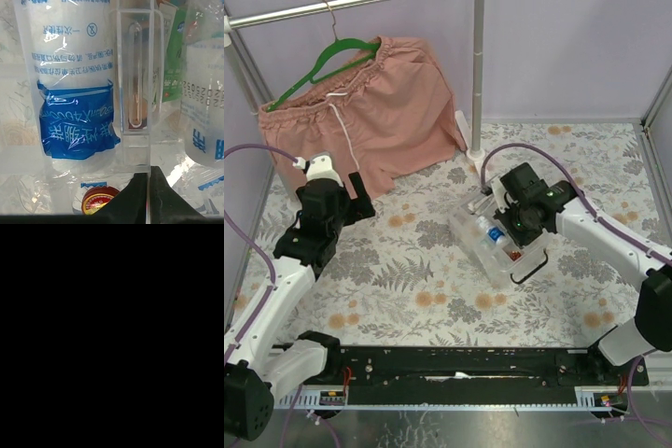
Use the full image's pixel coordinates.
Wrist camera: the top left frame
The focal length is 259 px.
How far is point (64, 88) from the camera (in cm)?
10.5
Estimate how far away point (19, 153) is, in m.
0.261
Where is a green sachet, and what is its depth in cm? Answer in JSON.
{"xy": [171, 63], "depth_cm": 22.3}
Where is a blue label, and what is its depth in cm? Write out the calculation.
Location: (75, 105)
Opposite edges: (39, 122), (113, 118)
Apparent span = √((113 - 39)² + (122 - 118)²) = 74 px
Real span ≈ 3.2 cm
Distance = focal length × real span / apparent span = 259 × 3.2 / 74 = 11.2 cm
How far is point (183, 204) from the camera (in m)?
0.088
